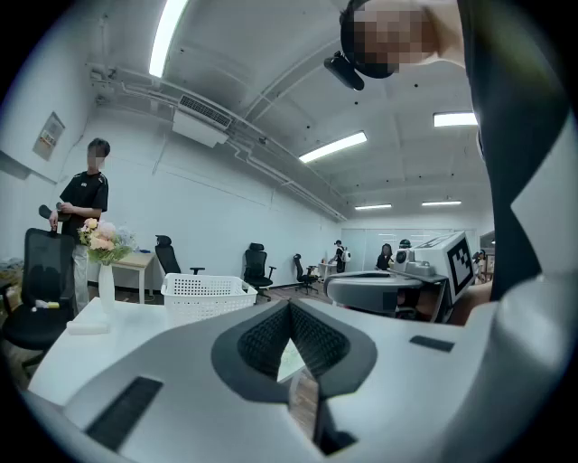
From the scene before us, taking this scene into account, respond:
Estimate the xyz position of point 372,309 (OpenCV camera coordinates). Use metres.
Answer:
(0.082, 0.077, 0.110)

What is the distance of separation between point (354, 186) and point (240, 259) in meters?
4.73

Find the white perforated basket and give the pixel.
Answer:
[207,292]

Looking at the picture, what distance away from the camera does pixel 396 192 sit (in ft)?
13.81

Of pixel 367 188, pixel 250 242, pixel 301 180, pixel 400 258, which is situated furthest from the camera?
pixel 367 188

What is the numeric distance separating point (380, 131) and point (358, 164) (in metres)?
1.30

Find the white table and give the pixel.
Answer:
(108, 340)

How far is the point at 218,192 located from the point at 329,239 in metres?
4.60

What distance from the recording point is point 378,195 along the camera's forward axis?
475.5 centimetres

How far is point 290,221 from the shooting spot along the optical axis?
160.83 inches

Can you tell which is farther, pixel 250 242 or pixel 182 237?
pixel 250 242

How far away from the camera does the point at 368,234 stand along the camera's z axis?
515.6 cm

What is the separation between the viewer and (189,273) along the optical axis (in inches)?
88.10

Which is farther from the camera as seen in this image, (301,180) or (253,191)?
(301,180)

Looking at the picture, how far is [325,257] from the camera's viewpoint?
18.038ft

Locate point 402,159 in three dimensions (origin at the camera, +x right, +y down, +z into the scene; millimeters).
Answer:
(3062, -1916, 2780)

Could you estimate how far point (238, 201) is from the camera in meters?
2.97

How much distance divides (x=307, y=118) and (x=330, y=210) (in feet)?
10.84

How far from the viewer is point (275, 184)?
3.71m
